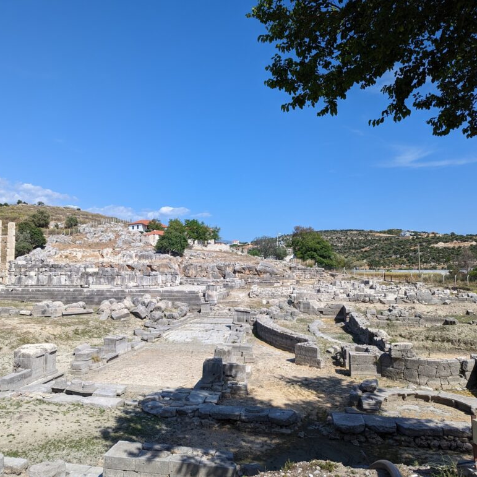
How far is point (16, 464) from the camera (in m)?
5.238
